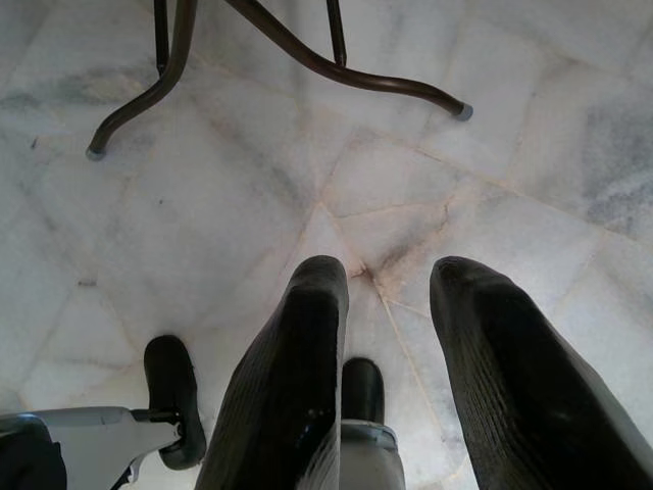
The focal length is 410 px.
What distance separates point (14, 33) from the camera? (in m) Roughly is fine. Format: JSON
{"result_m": 0.82}

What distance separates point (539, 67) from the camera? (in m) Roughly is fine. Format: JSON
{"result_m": 0.70}

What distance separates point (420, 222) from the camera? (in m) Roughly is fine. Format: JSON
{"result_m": 0.66}

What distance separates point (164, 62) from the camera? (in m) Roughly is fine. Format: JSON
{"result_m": 0.58}

